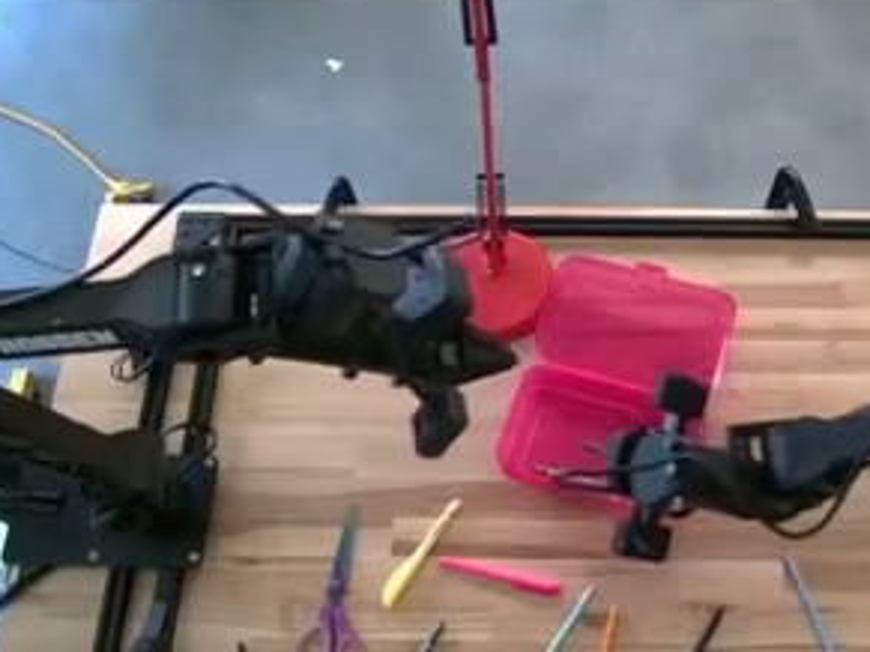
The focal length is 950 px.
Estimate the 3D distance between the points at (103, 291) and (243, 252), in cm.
9.6
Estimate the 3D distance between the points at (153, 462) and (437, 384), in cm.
38.3
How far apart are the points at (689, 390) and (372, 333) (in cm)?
37.2
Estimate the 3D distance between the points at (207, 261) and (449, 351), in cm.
18.7
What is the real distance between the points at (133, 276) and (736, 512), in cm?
53.1
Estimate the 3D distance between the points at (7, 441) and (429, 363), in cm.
36.2
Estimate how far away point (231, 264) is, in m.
0.66
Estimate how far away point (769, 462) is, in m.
0.82
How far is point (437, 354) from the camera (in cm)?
73.0
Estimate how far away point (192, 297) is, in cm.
63.7
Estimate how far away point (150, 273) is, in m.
0.65
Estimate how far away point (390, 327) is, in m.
0.70
